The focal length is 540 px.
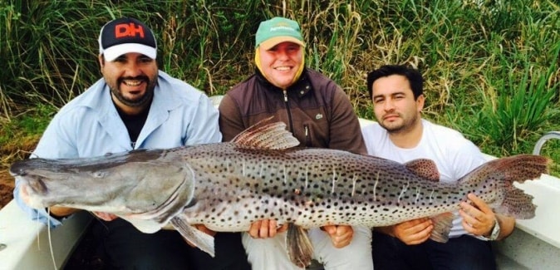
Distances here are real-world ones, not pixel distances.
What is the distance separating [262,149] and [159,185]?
554 mm

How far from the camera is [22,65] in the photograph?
17.0 ft

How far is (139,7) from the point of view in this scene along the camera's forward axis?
5.84m

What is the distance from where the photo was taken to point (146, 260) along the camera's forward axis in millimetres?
2768

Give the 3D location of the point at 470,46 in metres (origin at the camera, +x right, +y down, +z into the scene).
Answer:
(2.22, -1.04, 6.27)

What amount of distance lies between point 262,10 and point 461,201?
3961 millimetres

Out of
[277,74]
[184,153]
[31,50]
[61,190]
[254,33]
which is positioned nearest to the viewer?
[61,190]

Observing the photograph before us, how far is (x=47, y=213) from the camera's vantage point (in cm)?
264

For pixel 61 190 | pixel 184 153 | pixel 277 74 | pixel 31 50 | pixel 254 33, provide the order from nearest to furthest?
pixel 61 190
pixel 184 153
pixel 277 74
pixel 31 50
pixel 254 33

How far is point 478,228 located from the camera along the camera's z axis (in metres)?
2.71

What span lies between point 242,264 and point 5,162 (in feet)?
8.14

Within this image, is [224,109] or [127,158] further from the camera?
[224,109]

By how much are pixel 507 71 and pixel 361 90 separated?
5.54ft

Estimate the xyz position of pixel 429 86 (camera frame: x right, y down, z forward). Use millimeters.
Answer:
(1689, -543, 6066)

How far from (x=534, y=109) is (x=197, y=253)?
11.5ft

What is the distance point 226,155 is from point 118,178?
1.73 feet

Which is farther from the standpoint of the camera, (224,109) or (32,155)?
(224,109)

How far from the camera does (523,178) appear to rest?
2658 millimetres

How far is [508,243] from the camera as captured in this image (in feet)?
10.7

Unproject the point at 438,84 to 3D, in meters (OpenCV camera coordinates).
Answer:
(1.81, -0.58, 6.14)

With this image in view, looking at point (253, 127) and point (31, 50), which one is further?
point (31, 50)

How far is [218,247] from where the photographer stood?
2.95m

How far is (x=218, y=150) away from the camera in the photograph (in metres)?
2.61
